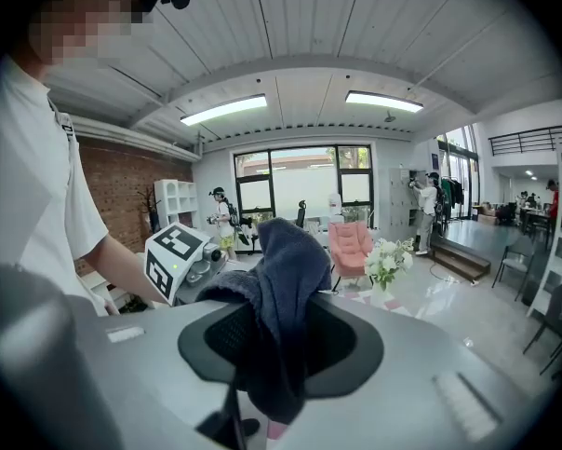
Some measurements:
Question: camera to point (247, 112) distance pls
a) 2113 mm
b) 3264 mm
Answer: a

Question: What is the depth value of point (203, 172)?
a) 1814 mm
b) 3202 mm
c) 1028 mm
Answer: b

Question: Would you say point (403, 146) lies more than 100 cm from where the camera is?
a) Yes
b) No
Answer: a

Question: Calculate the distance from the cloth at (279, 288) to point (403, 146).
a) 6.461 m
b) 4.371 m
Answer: b

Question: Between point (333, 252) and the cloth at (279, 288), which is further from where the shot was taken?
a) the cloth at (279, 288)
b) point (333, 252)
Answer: b

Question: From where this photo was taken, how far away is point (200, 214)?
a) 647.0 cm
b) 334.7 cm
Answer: b

